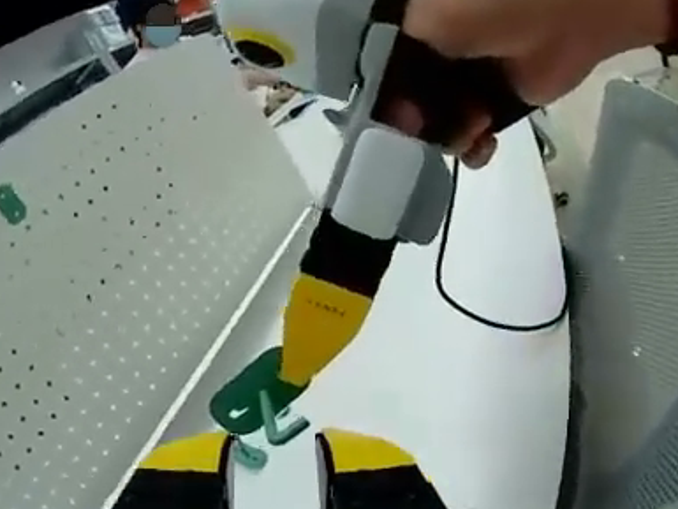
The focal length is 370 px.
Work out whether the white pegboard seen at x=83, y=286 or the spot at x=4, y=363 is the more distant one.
The white pegboard seen at x=83, y=286

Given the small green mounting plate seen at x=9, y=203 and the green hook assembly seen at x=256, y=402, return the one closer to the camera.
The green hook assembly

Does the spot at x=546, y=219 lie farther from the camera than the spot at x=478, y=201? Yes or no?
No

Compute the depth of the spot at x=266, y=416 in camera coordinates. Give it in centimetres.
12 cm

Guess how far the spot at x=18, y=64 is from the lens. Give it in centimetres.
187 cm

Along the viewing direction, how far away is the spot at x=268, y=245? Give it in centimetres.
59 cm

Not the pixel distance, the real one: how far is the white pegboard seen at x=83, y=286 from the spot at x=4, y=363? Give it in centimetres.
13 cm

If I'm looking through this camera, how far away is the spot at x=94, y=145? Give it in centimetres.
35 cm

